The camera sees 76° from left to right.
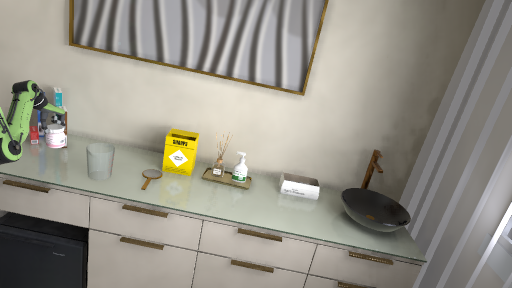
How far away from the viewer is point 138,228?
1480mm

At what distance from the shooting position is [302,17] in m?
1.613

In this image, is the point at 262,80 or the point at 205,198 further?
the point at 262,80

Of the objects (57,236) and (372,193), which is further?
(372,193)

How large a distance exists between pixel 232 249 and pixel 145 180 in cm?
53.7

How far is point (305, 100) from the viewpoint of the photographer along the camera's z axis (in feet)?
5.789

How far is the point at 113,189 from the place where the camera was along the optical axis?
146.0 cm

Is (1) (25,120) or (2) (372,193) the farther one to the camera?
(2) (372,193)

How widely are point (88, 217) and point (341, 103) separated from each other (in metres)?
1.368

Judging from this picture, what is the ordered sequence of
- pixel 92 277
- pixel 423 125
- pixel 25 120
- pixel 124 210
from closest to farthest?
pixel 25 120 < pixel 124 210 < pixel 92 277 < pixel 423 125

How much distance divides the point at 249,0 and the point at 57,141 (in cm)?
110.3

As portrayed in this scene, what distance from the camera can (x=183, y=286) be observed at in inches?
62.07

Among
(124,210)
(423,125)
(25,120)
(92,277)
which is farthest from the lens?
(423,125)

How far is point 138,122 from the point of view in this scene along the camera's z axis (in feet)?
6.109

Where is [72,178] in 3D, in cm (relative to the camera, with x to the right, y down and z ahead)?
(-83.1, 15.6, 147.5)

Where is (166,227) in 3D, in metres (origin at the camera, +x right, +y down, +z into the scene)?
(-0.403, 0.376, 1.469)

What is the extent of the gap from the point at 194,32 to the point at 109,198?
0.905 metres

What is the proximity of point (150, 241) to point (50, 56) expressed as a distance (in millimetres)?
1146

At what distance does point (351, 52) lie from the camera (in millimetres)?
1669

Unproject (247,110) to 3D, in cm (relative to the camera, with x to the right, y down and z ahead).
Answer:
(-4.7, -18.5, 180.2)

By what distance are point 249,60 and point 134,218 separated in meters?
0.953

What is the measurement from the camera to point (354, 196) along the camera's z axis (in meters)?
1.777

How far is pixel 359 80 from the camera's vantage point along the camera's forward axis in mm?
1713
